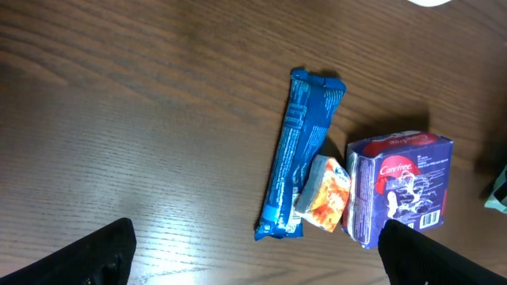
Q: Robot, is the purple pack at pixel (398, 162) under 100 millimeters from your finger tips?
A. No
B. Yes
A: A
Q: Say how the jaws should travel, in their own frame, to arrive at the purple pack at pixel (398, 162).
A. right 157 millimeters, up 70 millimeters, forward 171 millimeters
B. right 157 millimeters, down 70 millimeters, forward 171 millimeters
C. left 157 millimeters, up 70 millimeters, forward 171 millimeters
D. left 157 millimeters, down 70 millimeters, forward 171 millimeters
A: B
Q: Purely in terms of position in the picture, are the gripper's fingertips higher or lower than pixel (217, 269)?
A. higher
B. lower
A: A
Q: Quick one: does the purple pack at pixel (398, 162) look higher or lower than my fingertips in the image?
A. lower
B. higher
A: B
